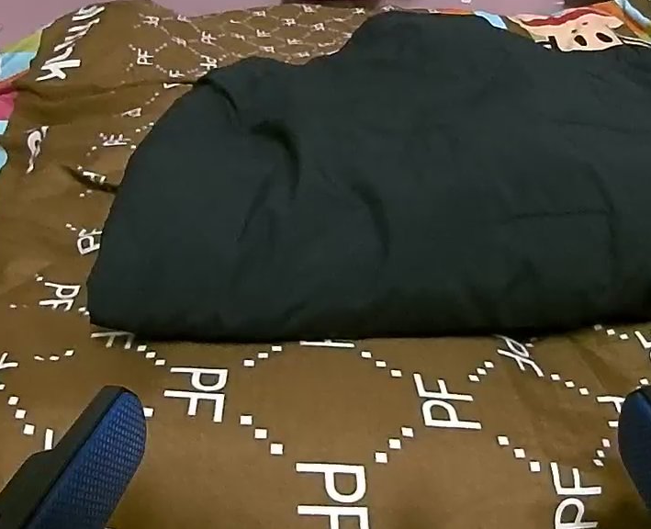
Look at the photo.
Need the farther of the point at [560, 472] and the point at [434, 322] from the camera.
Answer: The point at [434, 322].
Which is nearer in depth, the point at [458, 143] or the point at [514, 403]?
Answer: The point at [514, 403].
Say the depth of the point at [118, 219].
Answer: Approx. 10.2 inches.
